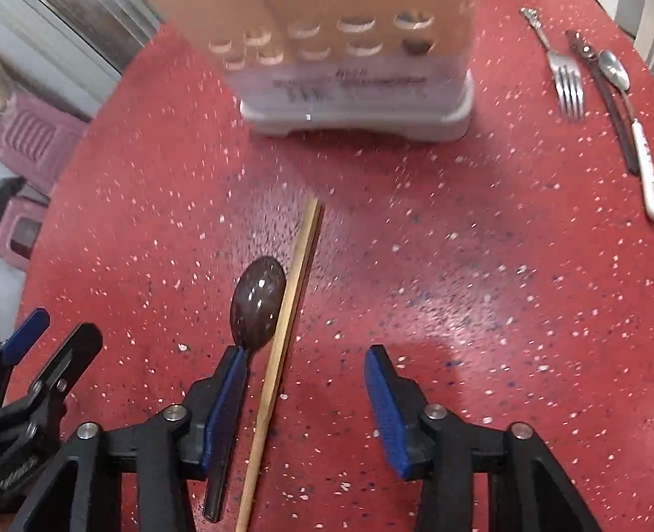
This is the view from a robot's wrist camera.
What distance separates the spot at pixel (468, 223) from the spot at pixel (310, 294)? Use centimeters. About 8.6 cm, straight-line.
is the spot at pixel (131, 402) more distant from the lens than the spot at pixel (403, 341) Yes.
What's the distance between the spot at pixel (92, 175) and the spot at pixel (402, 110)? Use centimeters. I get 33.0 cm.
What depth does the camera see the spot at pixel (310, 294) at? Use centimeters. About 15.0 cm.
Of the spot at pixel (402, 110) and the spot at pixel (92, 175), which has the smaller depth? The spot at pixel (402, 110), by the look of it.
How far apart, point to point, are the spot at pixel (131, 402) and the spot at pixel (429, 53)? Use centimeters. Somewhere around 26.0 cm.
